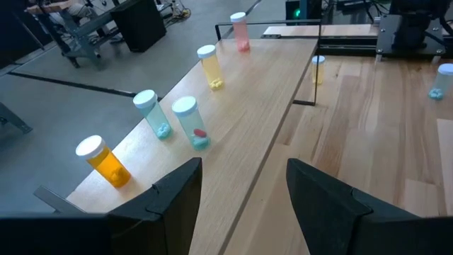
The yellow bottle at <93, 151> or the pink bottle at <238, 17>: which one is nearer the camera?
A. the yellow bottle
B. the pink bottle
A
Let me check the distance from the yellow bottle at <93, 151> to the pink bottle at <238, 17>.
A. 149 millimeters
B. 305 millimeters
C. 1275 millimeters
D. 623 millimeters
B
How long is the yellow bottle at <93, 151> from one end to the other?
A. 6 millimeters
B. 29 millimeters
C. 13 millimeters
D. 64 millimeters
D
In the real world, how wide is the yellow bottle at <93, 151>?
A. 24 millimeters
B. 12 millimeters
A
